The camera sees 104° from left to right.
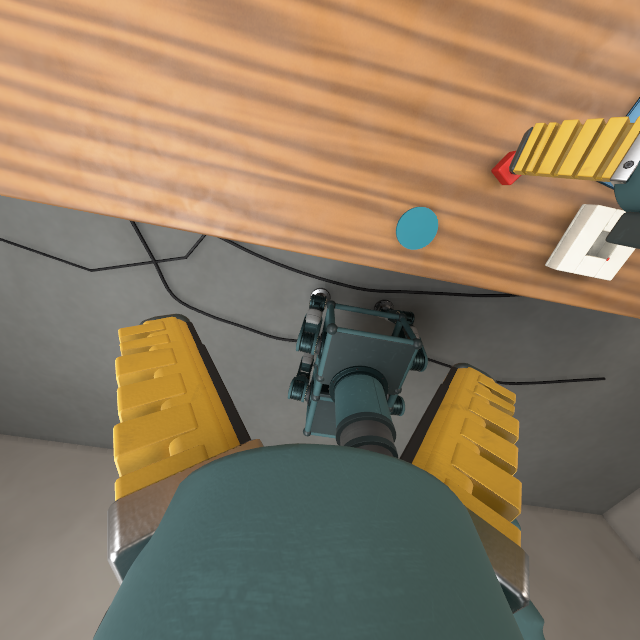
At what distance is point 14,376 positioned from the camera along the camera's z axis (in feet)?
4.994

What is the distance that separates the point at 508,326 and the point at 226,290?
1.431 metres

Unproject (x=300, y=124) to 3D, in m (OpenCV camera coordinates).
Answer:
(-0.025, -0.248, 0.319)

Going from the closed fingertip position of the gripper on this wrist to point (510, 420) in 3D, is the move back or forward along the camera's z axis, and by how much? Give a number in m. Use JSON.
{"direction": "back", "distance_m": 0.034}

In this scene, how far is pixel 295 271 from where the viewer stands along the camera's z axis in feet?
3.791

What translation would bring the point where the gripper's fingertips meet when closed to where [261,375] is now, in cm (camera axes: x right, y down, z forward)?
(-34.4, 30.4, 135.5)

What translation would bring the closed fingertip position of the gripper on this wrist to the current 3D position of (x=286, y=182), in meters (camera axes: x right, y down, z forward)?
(-0.047, -0.213, 0.233)

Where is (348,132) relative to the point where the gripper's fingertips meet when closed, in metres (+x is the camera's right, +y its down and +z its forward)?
(0.036, -0.262, 0.205)

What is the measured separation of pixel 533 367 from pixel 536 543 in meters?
1.455

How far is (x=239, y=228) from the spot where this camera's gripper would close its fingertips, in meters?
0.331

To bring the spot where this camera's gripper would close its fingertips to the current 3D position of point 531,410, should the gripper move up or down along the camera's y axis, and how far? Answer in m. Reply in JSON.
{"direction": "down", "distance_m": 0.538}

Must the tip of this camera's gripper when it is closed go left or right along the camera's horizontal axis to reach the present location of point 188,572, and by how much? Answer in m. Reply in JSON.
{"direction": "left", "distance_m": 0.016}

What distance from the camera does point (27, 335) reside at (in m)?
1.378

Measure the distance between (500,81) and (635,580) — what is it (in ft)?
10.427

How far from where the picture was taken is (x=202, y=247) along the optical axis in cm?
112.9

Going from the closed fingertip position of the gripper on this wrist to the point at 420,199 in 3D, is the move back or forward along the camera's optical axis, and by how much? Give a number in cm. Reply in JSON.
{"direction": "forward", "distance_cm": 23.9}

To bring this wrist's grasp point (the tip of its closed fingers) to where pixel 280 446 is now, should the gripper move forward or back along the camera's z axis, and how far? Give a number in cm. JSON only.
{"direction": "back", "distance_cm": 7.3}

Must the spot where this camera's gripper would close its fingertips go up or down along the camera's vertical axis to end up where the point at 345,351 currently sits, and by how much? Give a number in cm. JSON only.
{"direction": "down", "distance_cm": 7.6}

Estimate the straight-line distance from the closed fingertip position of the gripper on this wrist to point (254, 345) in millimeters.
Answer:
1312

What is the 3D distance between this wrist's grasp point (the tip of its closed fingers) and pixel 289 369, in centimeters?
136.6
